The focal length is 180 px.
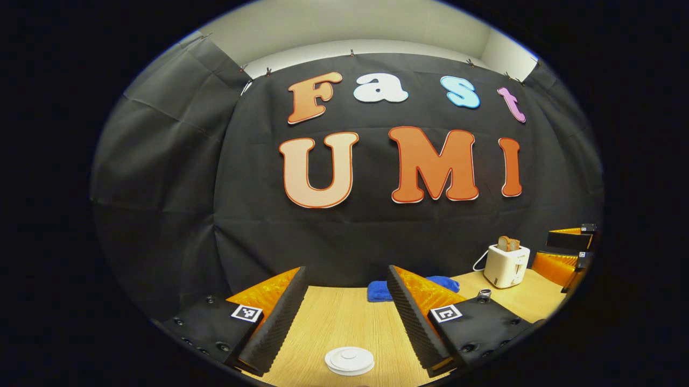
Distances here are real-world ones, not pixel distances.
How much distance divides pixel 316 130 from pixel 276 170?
9.69 inches

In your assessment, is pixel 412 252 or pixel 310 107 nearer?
pixel 412 252

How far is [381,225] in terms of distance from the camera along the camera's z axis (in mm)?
597

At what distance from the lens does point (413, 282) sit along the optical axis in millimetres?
108

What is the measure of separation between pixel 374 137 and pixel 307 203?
0.377 m

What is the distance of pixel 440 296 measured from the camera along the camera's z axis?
80 millimetres

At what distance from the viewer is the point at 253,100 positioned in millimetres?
671

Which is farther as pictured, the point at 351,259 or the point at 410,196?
the point at 351,259

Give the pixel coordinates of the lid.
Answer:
[349, 359]

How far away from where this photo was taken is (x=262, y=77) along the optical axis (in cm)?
67.9

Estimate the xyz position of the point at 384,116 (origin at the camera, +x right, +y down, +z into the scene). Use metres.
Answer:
(0.150, -0.355, 0.584)

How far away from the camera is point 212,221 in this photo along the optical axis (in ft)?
1.881

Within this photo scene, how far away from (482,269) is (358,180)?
731 mm

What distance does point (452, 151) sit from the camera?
523mm

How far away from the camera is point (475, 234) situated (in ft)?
1.693

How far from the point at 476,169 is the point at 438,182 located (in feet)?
0.629

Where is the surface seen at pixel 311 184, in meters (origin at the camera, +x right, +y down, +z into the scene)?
(-0.126, -0.058, 0.645)
